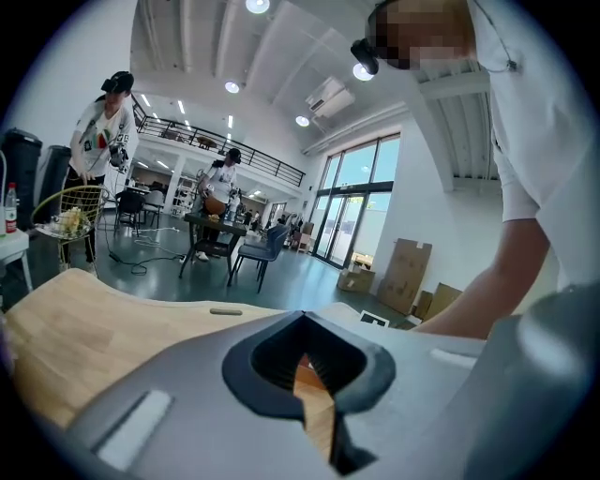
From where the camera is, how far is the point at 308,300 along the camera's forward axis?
1.724m

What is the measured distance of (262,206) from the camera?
768.6cm

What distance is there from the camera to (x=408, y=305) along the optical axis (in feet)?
6.350

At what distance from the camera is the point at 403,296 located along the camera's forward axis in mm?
2032

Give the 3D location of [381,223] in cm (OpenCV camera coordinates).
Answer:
(201.2, -46.4, 331.1)

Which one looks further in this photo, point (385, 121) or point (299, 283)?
point (385, 121)

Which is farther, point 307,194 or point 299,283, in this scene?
point 307,194

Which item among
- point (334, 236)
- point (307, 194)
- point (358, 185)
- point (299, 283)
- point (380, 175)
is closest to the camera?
point (299, 283)

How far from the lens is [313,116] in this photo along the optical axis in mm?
4321

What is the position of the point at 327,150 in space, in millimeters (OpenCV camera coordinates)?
(1048, -3702, 5108)

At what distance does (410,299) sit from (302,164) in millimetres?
6551

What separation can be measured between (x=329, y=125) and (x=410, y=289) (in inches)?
235.30

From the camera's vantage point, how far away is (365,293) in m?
2.572

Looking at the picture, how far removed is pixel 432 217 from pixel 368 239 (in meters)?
1.657

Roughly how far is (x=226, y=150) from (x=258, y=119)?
1.908 meters

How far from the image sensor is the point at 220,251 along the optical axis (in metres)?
1.411

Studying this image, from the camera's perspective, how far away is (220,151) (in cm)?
475.9

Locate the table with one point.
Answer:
(95, 328)
